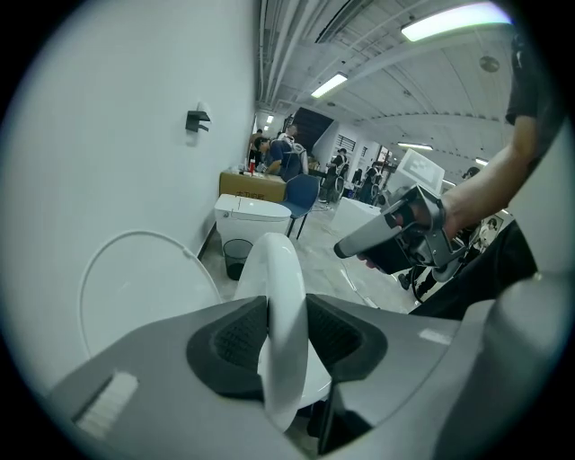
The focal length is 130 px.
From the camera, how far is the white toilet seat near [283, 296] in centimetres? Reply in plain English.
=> 9.5 centimetres, roughly.
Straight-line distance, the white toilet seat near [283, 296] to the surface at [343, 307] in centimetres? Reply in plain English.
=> Straight line: 4.3 centimetres.
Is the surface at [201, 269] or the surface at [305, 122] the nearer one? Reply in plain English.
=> The surface at [201, 269] is closer to the camera.
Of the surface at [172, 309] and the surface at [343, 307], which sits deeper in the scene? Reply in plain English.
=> That's the surface at [172, 309].
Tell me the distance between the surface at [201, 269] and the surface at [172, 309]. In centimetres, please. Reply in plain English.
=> I get 14.7 centimetres.
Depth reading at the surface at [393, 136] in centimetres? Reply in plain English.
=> I'd say 299.3 centimetres.
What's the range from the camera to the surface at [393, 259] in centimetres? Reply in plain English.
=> Depth: 16.7 centimetres.
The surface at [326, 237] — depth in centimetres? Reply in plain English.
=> Approximately 199.7 centimetres.
